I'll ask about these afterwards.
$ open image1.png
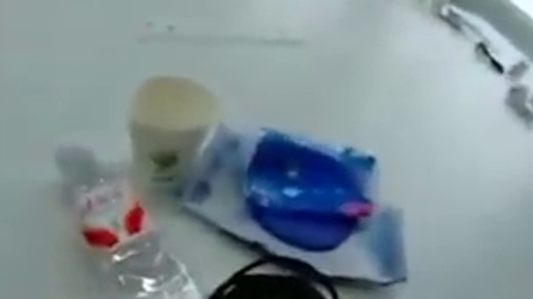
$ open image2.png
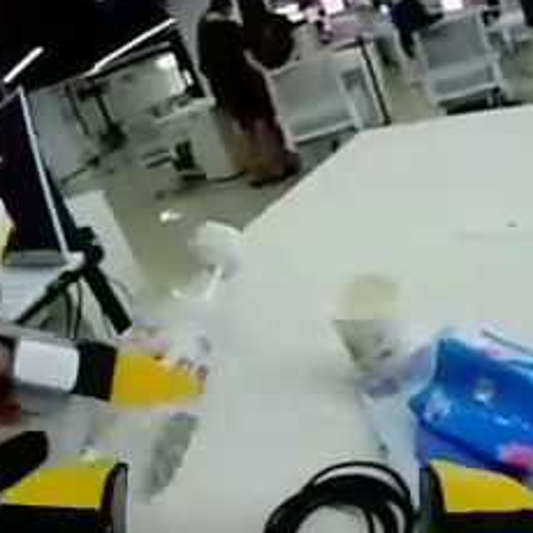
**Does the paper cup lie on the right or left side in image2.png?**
Right

